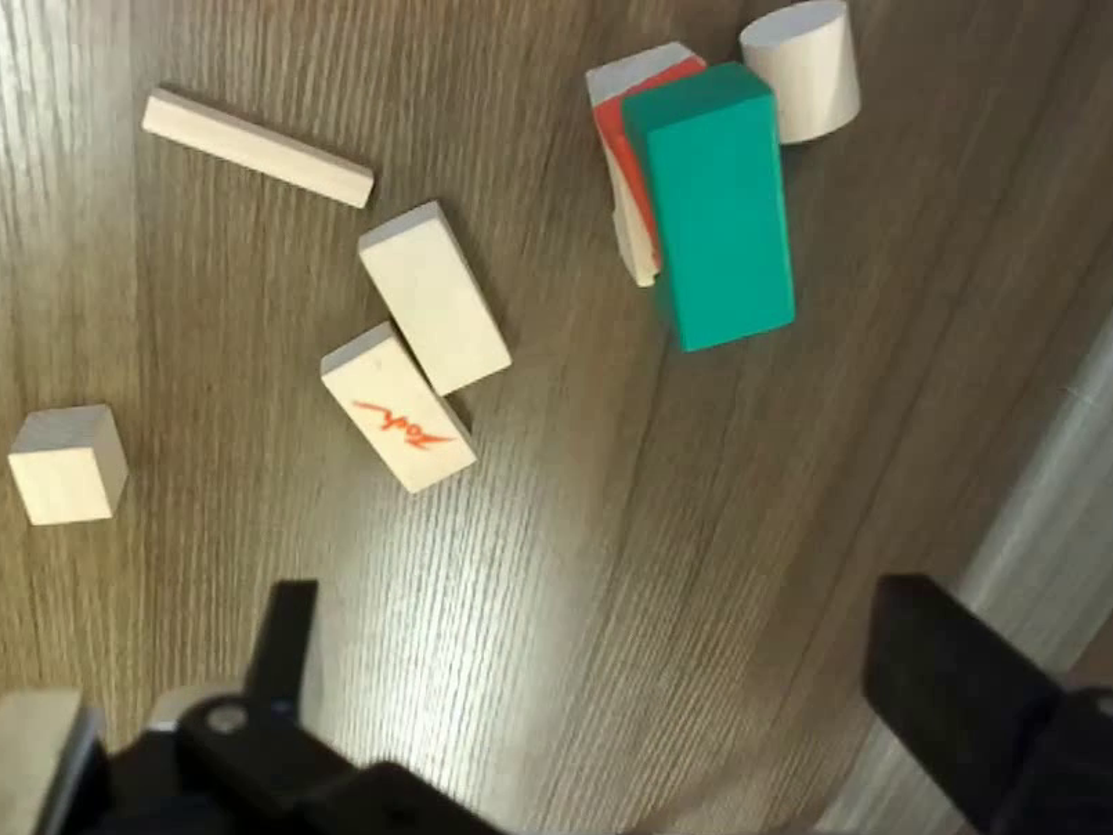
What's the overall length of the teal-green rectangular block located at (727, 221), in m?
0.07
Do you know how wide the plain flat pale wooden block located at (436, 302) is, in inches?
1
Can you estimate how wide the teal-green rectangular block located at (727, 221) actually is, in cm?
3
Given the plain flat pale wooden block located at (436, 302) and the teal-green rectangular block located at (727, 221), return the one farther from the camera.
plain flat pale wooden block
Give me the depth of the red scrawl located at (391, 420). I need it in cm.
36
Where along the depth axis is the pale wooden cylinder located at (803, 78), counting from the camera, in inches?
11
